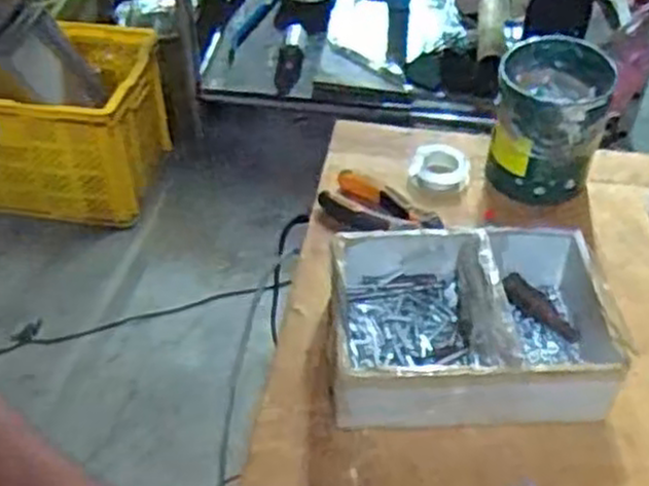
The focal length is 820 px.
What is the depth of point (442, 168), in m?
0.852
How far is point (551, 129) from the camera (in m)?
0.786
